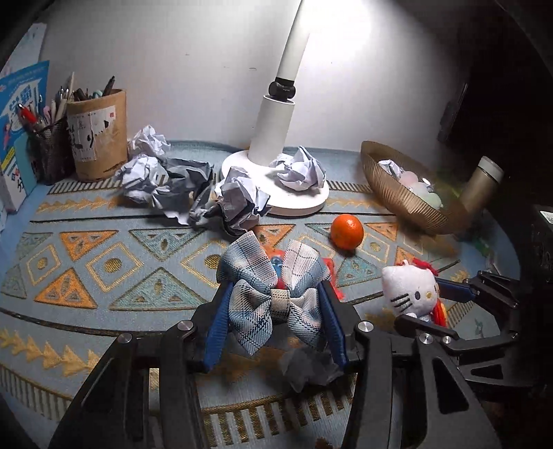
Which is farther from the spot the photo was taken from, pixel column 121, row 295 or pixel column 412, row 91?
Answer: Pixel column 412, row 91 is deeper.
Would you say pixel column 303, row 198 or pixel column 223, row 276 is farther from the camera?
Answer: Pixel column 303, row 198 is more distant.
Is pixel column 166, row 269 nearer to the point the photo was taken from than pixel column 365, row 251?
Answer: Yes
